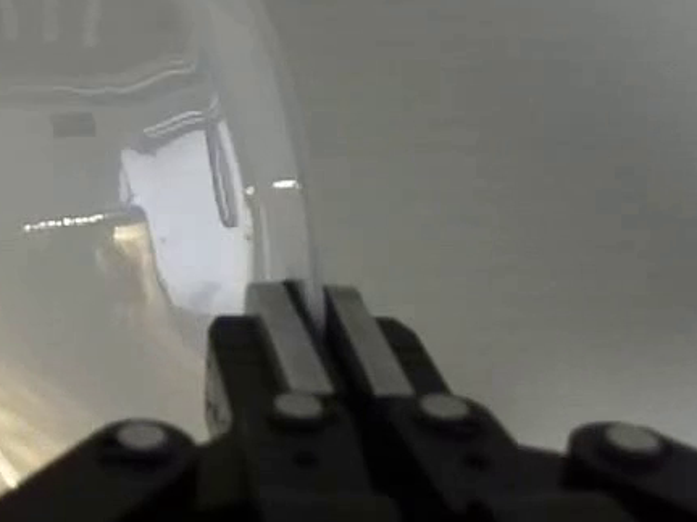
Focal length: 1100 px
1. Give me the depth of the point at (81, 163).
22.8 centimeters
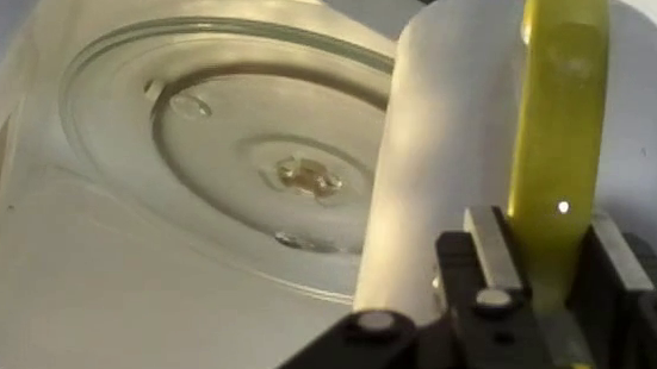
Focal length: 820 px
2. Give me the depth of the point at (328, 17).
33.3 centimeters
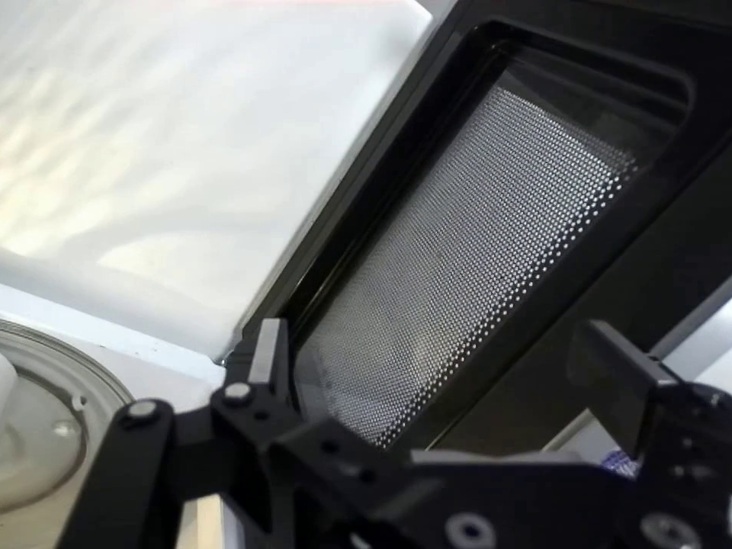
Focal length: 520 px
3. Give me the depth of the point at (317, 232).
36.0 centimeters
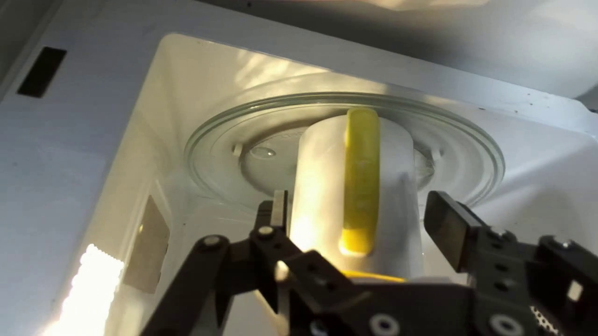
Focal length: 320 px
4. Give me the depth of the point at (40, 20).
14.7 centimeters
